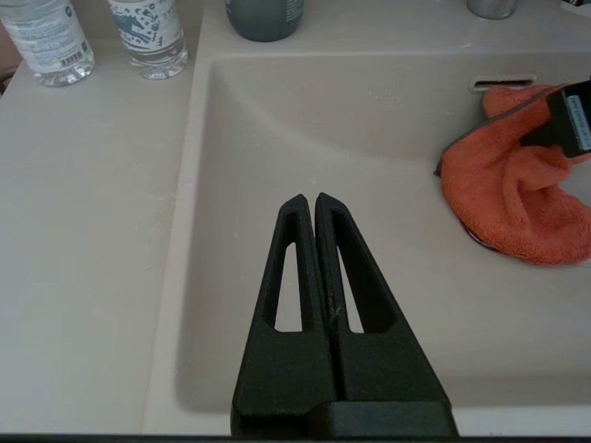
**Tell me the distance between the camera and the beige counter at (x=60, y=215). [mm] Number only.**
350

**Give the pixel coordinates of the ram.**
not in view

**Is it pixel (x=69, y=278) or pixel (x=462, y=69) that's closer to the camera?**
pixel (x=69, y=278)

**What's the distance to pixel (x=530, y=242) from the camera position, in mm? Number only.**
394

**Find the beige sink basin. Give the pixel, then the depth in mm.**
(x=362, y=139), 456 mm

**Find the orange-coral towel. Give the pixel, then the depth in mm.**
(x=514, y=202), 391 mm

